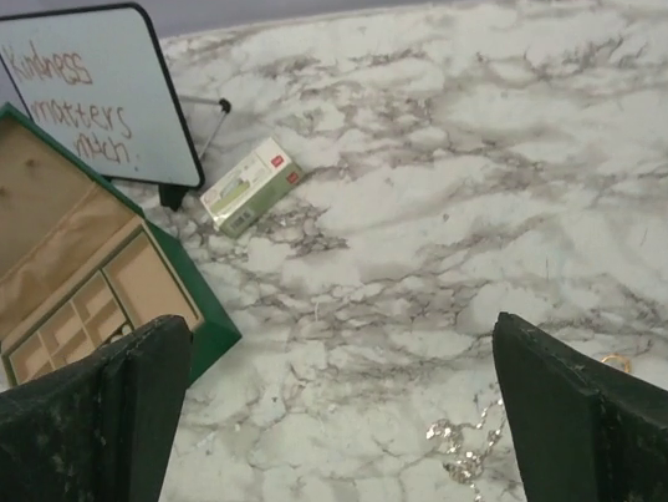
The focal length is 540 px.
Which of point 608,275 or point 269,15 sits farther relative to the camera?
point 269,15

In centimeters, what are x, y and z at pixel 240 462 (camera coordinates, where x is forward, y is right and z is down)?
(51.3, -8.8, 20.1)

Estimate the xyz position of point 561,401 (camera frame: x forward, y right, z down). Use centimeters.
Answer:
(9.4, 4.1, 2.7)

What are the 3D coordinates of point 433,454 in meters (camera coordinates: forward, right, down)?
(0.445, 0.083, 0.169)

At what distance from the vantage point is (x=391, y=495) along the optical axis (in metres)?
0.446

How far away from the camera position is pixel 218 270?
24.53 inches

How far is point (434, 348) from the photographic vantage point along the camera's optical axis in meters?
0.482

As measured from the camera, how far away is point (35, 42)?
0.661 m

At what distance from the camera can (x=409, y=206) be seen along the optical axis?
55.5 centimetres

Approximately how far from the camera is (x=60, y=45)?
2.105 ft

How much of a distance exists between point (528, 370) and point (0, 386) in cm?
75.0

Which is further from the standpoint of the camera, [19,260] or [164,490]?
[19,260]

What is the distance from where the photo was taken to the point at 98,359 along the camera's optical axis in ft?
0.354

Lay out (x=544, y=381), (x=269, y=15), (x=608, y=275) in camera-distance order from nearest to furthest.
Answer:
(x=544, y=381) < (x=608, y=275) < (x=269, y=15)

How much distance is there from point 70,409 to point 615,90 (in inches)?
22.03

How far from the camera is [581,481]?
8.6cm

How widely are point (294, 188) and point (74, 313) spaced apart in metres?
0.284

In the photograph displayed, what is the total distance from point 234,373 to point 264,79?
39.5 cm

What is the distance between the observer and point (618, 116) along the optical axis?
1.642ft

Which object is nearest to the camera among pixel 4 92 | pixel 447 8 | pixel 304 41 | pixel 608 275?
pixel 608 275

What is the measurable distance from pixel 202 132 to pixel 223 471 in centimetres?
43.4

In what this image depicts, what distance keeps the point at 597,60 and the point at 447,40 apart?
172 mm

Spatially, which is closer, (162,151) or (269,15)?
(162,151)
